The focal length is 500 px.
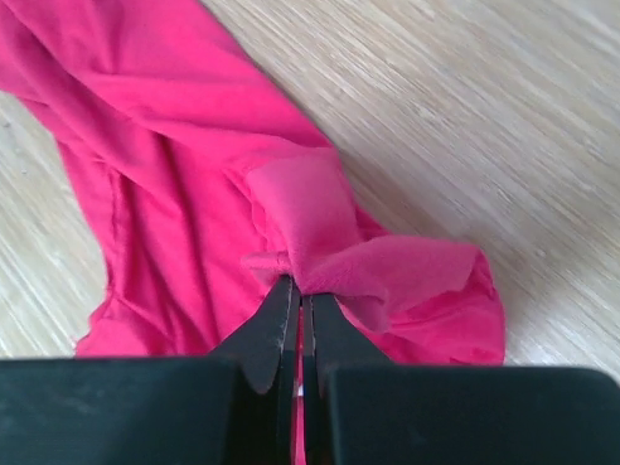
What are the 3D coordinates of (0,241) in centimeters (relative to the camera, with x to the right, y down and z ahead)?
(-26.9, 0.8, 42.6)

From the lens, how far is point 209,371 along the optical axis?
36 mm

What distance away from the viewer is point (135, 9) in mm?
363

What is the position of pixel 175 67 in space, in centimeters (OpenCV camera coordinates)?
(-9.4, -11.5, 34.3)

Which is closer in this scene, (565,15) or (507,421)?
(507,421)

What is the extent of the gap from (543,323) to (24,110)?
1.395 ft

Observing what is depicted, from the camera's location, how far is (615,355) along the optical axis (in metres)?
0.253

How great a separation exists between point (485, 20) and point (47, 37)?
325mm

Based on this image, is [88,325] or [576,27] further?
[88,325]

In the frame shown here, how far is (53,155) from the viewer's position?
0.401m

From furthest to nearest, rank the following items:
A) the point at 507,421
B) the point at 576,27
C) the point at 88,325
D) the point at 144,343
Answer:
the point at 88,325 → the point at 144,343 → the point at 576,27 → the point at 507,421

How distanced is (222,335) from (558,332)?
8.11 inches

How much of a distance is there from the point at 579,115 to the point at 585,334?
0.116m

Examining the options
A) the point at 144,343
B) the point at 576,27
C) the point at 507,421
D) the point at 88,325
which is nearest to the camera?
the point at 507,421

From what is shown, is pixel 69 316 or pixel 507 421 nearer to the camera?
pixel 507 421

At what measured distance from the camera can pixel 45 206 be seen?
40.5 centimetres

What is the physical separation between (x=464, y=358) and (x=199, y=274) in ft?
0.582

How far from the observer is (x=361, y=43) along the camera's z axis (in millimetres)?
304

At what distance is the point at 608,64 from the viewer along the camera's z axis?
0.833ft

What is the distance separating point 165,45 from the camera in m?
0.350

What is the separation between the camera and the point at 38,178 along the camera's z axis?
40.8 centimetres

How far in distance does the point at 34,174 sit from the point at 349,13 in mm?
289

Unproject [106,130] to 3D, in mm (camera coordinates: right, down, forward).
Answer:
(-148, -74, 358)
